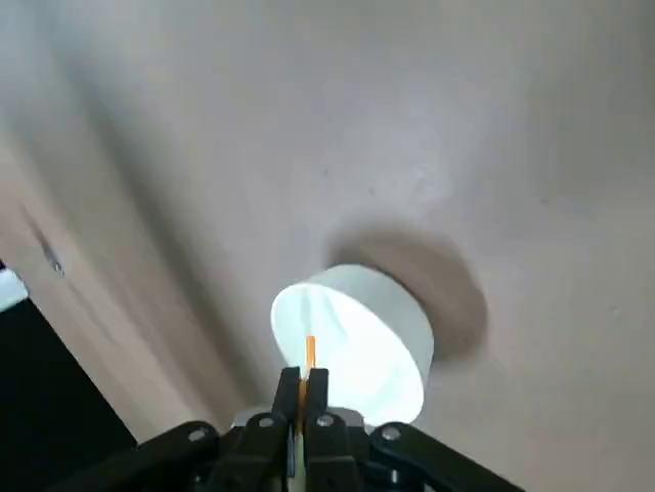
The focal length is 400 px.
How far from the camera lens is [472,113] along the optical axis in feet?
0.603

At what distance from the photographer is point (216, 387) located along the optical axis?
576mm

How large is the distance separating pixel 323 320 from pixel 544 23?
19.7 centimetres

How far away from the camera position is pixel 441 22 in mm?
172

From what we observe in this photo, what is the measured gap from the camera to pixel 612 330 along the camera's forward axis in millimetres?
195

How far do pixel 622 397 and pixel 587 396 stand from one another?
0.65 inches

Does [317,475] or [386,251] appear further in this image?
[386,251]

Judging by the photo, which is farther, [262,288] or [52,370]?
[52,370]

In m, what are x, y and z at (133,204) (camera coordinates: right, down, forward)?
(-0.218, -0.048, 0.440)

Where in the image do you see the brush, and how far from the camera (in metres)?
[309, 354], 0.247 metres

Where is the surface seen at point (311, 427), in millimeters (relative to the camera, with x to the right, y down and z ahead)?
(-5, 48, 106)

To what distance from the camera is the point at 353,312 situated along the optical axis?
24.8cm

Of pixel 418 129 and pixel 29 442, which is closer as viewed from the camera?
pixel 418 129

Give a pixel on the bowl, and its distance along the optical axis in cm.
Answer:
(358, 333), 25.9 cm

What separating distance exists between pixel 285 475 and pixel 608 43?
0.182m

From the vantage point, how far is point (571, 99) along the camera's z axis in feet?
0.521

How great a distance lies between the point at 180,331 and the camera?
548 millimetres

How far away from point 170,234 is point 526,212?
1.152 feet

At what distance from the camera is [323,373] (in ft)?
0.470
